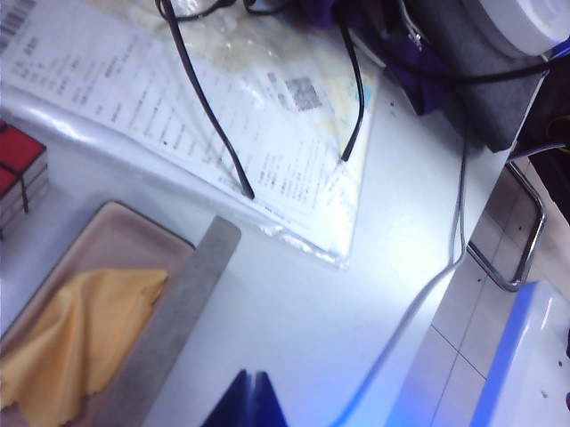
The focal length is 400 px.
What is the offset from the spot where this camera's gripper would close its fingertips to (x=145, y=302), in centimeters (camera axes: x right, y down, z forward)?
(-7.9, 1.5, 14.9)

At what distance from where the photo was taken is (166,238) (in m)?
0.261

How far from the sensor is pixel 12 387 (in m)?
0.200

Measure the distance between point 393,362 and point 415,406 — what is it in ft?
3.152

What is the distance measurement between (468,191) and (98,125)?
1.169ft

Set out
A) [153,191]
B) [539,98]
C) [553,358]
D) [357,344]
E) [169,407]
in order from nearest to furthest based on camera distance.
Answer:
[169,407] < [153,191] < [357,344] < [553,358] < [539,98]

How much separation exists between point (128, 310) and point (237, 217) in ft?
0.314

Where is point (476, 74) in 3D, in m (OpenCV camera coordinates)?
(0.188, -0.144, 0.416)

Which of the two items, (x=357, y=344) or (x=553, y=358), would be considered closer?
(x=357, y=344)

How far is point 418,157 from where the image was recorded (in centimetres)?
41.0

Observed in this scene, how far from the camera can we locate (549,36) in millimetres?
428

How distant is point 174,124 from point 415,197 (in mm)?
233

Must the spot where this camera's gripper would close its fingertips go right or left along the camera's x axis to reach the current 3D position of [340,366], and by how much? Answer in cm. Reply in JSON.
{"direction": "right", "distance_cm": 4.5}

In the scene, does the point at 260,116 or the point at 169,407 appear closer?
the point at 169,407

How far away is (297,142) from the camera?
33.2 centimetres

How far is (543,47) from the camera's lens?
0.447 metres

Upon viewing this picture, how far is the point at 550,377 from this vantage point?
1.365ft

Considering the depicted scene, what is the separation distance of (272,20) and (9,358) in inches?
12.27

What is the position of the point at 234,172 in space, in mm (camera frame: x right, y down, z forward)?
(-43, -31, 296)

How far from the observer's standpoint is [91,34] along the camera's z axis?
0.888 feet

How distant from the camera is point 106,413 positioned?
0.164 metres

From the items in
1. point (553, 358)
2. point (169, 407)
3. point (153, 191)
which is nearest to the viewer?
point (169, 407)

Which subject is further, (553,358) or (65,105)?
(553,358)

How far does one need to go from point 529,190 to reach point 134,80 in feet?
5.886

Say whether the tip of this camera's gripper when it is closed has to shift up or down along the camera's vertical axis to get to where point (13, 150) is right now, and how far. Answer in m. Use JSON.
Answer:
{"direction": "up", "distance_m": 0.067}

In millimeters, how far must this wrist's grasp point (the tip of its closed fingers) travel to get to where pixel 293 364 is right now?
203

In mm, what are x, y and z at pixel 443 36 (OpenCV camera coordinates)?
(147, -175, 399)
